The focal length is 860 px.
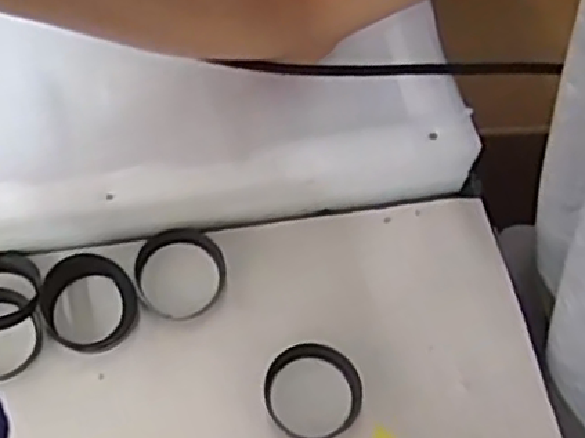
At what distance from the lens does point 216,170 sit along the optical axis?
39.9 centimetres

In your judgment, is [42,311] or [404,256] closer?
[42,311]

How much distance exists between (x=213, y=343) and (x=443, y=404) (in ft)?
0.360

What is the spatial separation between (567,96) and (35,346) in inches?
10.43

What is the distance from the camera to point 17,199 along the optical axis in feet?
1.255

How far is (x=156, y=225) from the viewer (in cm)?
41.1

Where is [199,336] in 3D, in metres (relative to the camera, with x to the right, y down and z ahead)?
(-0.044, 0.056, 0.403)

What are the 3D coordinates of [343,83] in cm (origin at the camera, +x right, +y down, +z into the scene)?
(2.6, -6.8, 43.0)

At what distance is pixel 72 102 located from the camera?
44.5 cm

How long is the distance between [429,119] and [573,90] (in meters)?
0.070

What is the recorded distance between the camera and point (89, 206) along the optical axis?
0.385 meters

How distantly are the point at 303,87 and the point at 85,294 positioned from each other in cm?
14.8

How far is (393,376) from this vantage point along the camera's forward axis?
0.401 metres

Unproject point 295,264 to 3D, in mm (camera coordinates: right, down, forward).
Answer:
(1, 23, 424)

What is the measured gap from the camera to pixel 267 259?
16.67 inches

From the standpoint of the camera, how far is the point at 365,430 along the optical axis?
387 millimetres

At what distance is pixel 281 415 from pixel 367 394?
0.133ft

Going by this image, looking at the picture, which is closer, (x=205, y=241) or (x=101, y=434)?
(x=101, y=434)

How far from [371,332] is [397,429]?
0.048 metres

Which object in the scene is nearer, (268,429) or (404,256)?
(268,429)

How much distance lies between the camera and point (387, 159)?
41.8 centimetres
